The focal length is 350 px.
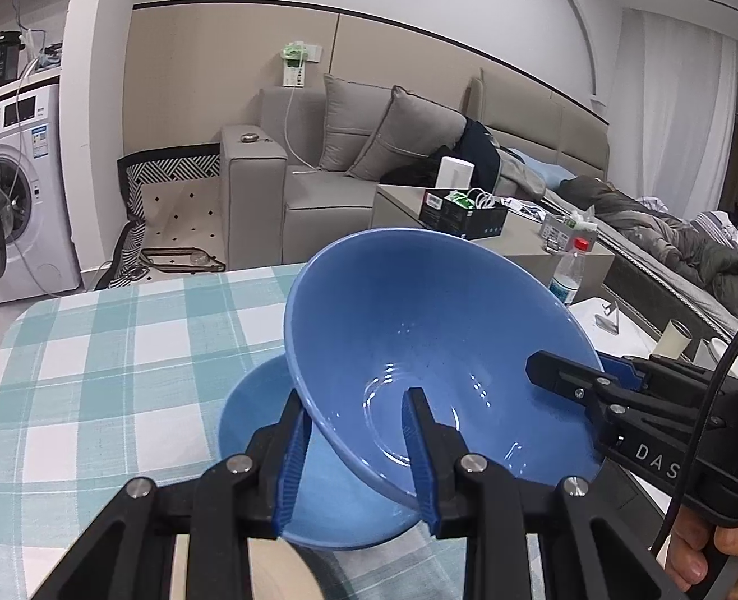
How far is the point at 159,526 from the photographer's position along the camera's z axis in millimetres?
57

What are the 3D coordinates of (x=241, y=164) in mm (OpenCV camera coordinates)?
(-369, -401, 904)

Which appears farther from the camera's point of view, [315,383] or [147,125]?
[147,125]

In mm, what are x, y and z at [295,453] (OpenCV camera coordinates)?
(-21, 44, 90)

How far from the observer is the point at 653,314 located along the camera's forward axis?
3.617 feet

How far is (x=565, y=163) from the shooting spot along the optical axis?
2.324 metres

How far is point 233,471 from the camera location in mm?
71

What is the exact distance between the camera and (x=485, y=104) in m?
1.782

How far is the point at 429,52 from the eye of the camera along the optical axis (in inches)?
62.77

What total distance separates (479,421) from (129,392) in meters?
0.357

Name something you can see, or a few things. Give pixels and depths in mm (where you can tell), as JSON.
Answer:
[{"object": "washing machine", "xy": [8, 200]}, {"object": "large blue bowl", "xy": [434, 340], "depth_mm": 218}, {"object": "teal checked cloth", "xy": [109, 363], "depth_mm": 332}]

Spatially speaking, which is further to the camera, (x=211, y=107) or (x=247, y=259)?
(x=211, y=107)

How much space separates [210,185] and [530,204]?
4.953 feet

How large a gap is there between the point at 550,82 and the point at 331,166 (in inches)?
79.26

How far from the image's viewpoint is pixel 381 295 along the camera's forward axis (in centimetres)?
20.3

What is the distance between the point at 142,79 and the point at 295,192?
103.7 centimetres

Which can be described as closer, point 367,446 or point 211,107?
point 367,446

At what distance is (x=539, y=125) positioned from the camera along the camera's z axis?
2.036 metres
